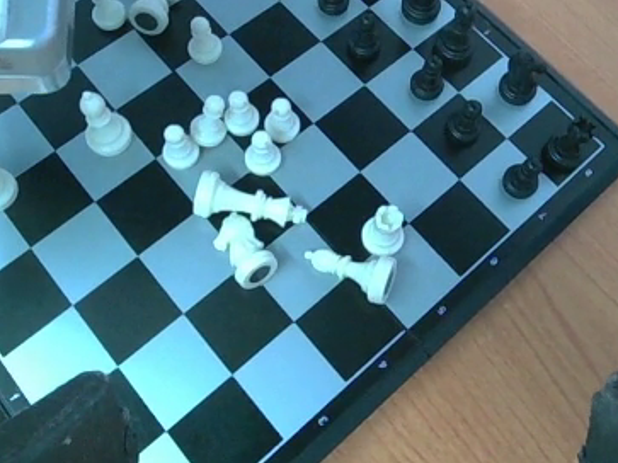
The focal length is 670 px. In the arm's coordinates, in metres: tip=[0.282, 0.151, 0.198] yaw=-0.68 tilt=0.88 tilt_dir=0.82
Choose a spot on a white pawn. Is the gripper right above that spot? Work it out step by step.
White pawn: pixel (106, 135)
Spot straight below the gripper: (321, 452)
Error right in the image: about -0.096 m
Error up in the image: about 0.123 m
Image right, in the arm's axes = (cos(yaw), sin(yaw)) = (cos(-0.68), sin(-0.68)) = (0.778, -0.629)
Image up, in the arm's axes = (-sin(yaw), cos(yaw)) = (0.629, 0.778)
Move = error right * image right + error up * image up = -0.096 * (0.778, -0.629) + 0.123 * (0.629, 0.778) = (0.003, 0.156) m
Goal = tip + move = (0.282, 0.151) + (0.003, 0.156) = (0.285, 0.307) m
Length of the move = sqrt(0.003^2 + 0.156^2) = 0.156 m
Lined up (within 0.02 m)? 0.156 >= 0.02, so no
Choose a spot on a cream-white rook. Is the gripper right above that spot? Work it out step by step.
Cream-white rook: pixel (217, 198)
Spot straight below the gripper: (321, 452)
Error right in the image: about -0.046 m
Error up in the image: about 0.095 m
Image right, in the arm's axes = (cos(yaw), sin(yaw)) = (cos(-0.68), sin(-0.68)) = (0.778, -0.629)
Image up, in the arm's axes = (-sin(yaw), cos(yaw)) = (0.629, 0.778)
Move = error right * image right + error up * image up = -0.046 * (0.778, -0.629) + 0.095 * (0.629, 0.778) = (0.024, 0.103) m
Goal = tip + move = (0.282, 0.151) + (0.024, 0.103) = (0.306, 0.254) m
Length of the move = sqrt(0.024^2 + 0.103^2) = 0.106 m
Lined up (within 0.02 m)? 0.106 >= 0.02, so no
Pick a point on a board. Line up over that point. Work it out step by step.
Board: pixel (99, 274)
Spot straight below the gripper: (321, 452)
Error right in the image: about -0.093 m
Error up in the image: about 0.065 m
Image right, in the arm's axes = (cos(yaw), sin(yaw)) = (cos(-0.68), sin(-0.68)) = (0.778, -0.629)
Image up, in the arm's axes = (-sin(yaw), cos(yaw)) = (0.629, 0.778)
Move = error right * image right + error up * image up = -0.093 * (0.778, -0.629) + 0.065 * (0.629, 0.778) = (-0.031, 0.109) m
Goal = tip + move = (0.282, 0.151) + (-0.031, 0.109) = (0.251, 0.260) m
Length of the move = sqrt((-0.031)^2 + 0.109^2) = 0.113 m
Lined up before moving (within 0.02 m)? 0.113 >= 0.02, so no
